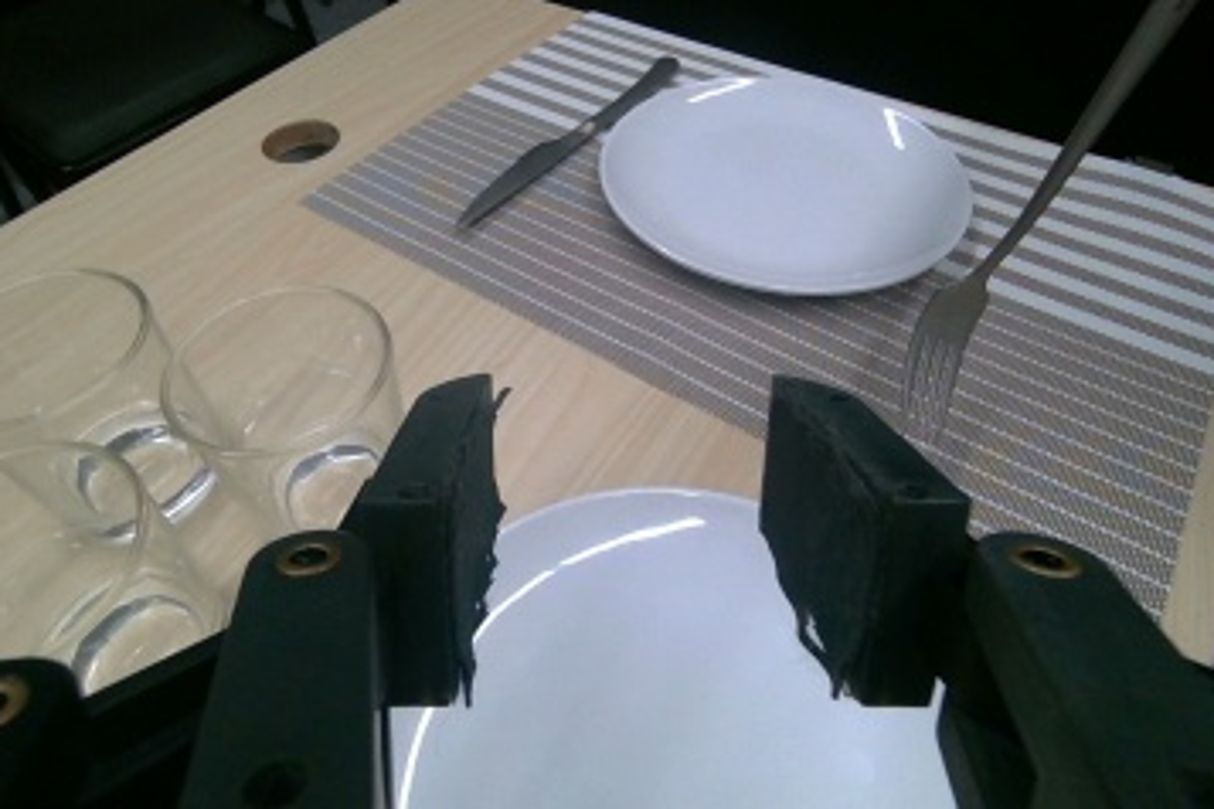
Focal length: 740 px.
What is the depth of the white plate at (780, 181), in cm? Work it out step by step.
Physical span ~ 19.9 cm
Edge pixels: (603, 186), (967, 186)
Span in pixels = 967 - 603 = 364 px
Depth = focal length * physical span / span in pixels = 740 * 19.9 / 364 = 40.5 cm
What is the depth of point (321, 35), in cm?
188.1
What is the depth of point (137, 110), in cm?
91.6
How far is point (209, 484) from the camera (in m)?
0.31
